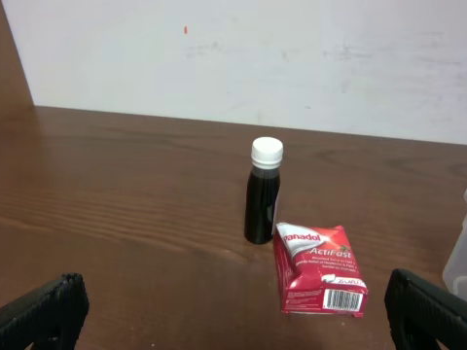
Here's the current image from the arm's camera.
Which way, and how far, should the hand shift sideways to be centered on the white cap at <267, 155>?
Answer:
That's 1.4 inches right.
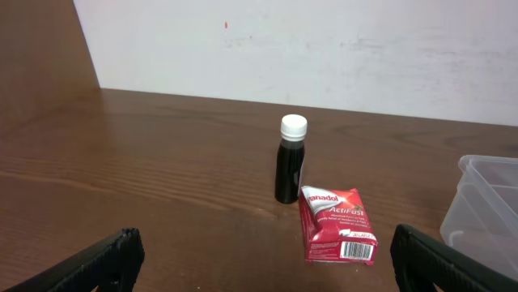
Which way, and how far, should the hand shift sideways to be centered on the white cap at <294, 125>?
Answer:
That's 1.5 inches right.
